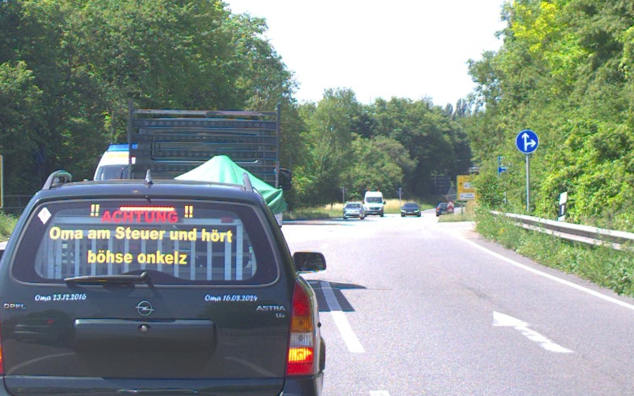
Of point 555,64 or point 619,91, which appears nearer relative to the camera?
point 619,91

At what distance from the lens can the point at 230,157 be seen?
23.1m

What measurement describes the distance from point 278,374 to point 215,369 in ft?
1.12

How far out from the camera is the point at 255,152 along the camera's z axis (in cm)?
2477

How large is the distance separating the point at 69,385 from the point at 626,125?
127 ft

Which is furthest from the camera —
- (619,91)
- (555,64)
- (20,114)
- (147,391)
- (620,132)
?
(20,114)

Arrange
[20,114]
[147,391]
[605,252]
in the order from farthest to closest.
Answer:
[20,114] → [605,252] → [147,391]

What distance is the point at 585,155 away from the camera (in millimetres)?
47228

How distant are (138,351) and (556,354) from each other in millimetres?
8382

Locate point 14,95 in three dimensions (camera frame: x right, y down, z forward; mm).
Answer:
(-12756, -4291, 76753)

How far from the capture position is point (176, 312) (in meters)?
7.97

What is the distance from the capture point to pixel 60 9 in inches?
3133

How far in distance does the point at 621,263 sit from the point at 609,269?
21.8 inches

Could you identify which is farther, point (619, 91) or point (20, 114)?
point (20, 114)

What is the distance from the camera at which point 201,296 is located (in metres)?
7.99

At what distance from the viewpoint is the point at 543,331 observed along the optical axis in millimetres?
18082

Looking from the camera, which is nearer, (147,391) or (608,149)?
(147,391)

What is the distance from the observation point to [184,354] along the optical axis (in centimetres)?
791

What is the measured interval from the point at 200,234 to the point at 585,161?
3882 cm

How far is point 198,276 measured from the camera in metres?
8.66

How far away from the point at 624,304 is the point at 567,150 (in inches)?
1053

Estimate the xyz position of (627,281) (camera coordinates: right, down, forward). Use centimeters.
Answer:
(429, 114, 2551)

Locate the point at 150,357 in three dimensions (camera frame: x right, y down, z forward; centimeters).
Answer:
(-72, 69, 796)
